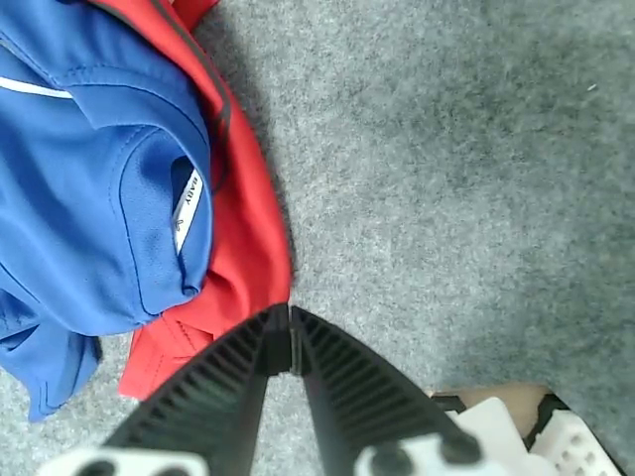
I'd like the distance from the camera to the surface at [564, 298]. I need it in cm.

21.3 cm, roughly.

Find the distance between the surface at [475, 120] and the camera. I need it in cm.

Its depth is about 20.5 cm.

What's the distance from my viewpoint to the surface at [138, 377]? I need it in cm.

Close to 24.7 cm.

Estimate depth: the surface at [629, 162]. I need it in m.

I'd say 0.198 m.

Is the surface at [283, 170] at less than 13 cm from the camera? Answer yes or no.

no

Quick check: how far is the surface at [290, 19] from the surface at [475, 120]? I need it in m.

approx 0.098 m

